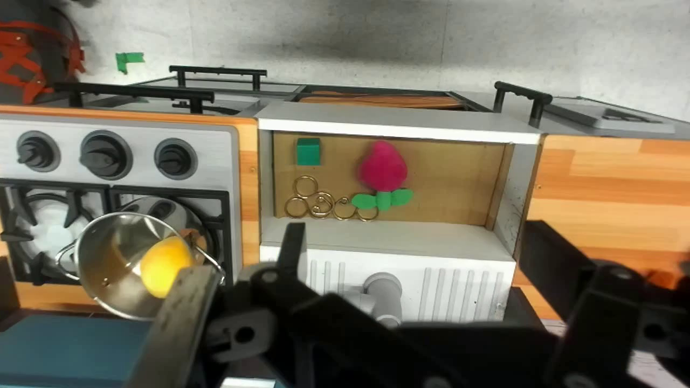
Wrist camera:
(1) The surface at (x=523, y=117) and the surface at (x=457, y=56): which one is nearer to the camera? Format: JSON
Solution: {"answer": "surface at (x=523, y=117)"}
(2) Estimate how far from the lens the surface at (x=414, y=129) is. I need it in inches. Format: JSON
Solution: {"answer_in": 18.7}
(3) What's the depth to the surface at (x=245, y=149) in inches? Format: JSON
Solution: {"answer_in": 19.3}
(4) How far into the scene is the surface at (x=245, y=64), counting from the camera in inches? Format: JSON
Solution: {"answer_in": 40.4}
